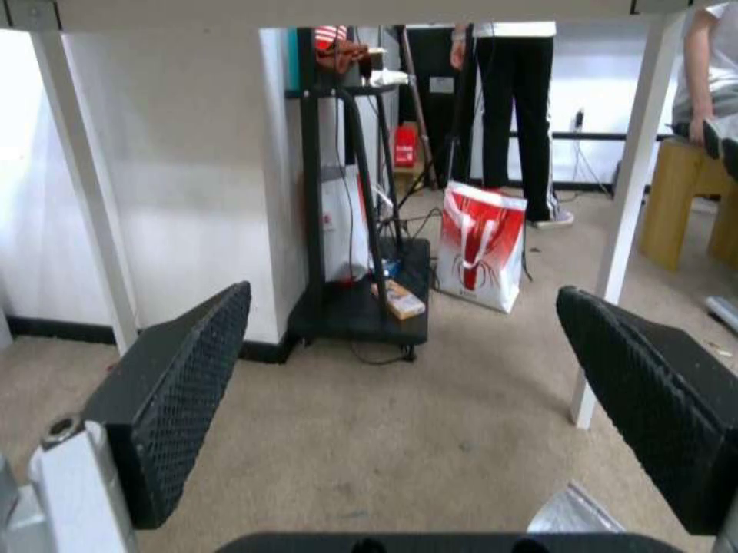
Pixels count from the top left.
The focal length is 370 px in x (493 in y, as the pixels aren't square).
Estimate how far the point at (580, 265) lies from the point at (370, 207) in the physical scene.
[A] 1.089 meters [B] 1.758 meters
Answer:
A
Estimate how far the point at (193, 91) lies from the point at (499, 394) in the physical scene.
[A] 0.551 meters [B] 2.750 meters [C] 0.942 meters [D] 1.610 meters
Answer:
C
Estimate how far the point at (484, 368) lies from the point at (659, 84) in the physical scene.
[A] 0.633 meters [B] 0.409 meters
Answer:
A
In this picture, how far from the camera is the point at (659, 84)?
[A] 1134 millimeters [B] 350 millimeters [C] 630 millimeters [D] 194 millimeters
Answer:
C
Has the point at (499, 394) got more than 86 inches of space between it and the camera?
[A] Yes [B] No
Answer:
B
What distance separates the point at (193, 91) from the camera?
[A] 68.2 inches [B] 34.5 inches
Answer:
B
